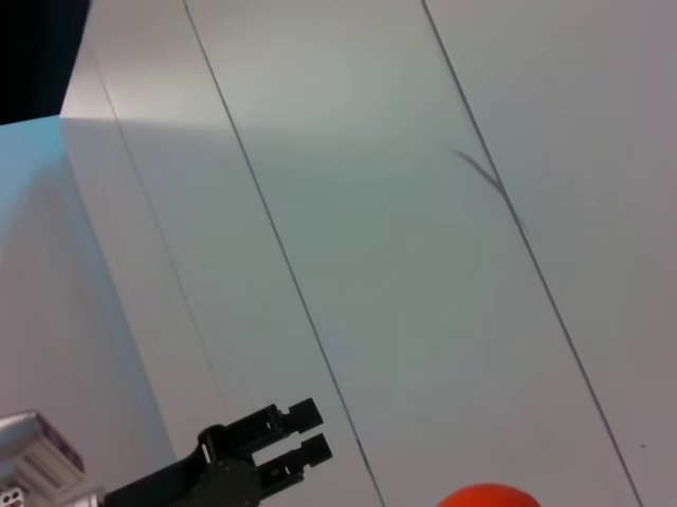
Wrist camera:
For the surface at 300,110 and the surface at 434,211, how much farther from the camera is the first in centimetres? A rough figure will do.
Estimated 9 cm.
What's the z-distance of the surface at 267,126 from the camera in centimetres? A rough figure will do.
It's roughly 64 cm from the lens.
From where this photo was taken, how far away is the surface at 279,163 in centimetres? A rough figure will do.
Close to 64 cm.
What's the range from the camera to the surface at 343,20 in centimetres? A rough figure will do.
It's 52 cm away.
